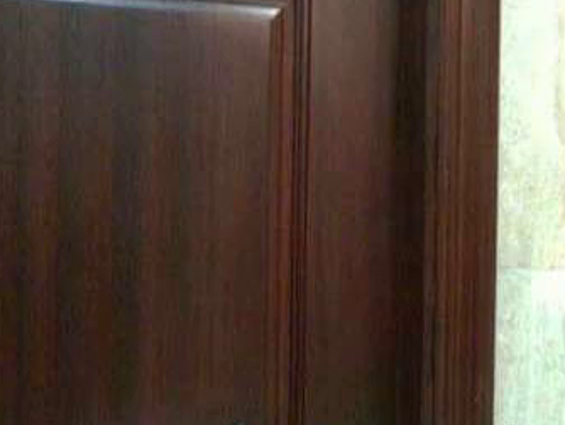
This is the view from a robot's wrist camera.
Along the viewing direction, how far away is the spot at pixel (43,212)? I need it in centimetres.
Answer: 62.4cm
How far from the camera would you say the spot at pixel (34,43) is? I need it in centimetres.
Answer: 62.8cm
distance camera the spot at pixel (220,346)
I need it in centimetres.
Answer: 63.2cm
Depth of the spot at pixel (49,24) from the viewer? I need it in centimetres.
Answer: 63.0cm
